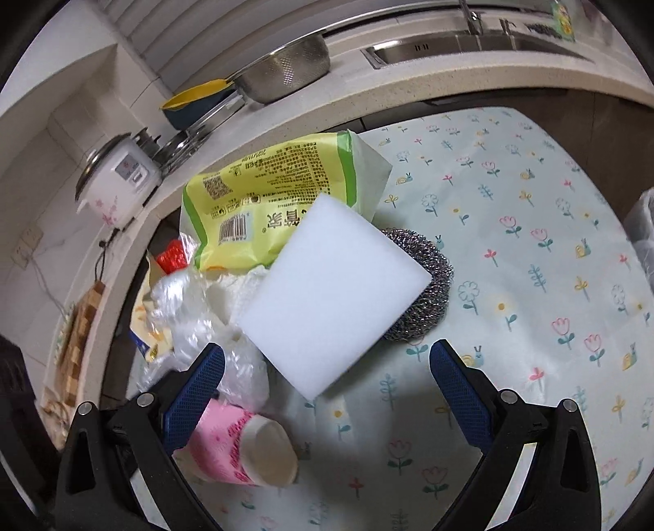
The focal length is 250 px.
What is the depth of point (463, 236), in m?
0.187
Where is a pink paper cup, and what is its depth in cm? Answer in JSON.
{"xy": [233, 445], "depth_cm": 12.5}
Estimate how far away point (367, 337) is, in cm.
11.7
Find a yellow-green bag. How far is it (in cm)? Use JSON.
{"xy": [262, 196], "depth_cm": 17.8}
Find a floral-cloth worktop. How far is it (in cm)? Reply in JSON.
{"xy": [531, 253], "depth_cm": 14.9}
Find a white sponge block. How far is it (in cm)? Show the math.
Location: (335, 294)
Opposite edges: (276, 259), (375, 342)
Apparent span = √((375 - 276)² + (342 - 259)²) = 129 px
Real span ≈ 6.6 cm
Distance from the camera = focal length × real span / apparent span = 250 × 6.6 / 129 = 12.8 cm
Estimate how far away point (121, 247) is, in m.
0.488
